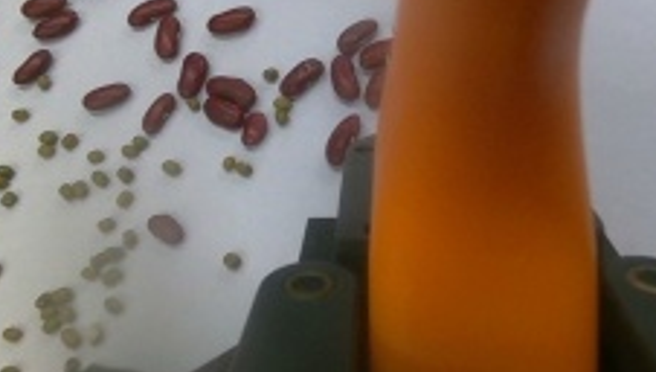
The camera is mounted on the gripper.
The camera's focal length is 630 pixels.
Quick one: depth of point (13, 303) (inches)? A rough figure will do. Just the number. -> 8
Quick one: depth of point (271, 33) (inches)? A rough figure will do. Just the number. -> 8
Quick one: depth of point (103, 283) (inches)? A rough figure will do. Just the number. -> 8
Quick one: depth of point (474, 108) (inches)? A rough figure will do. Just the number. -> 3
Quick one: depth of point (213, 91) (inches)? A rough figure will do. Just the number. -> 8
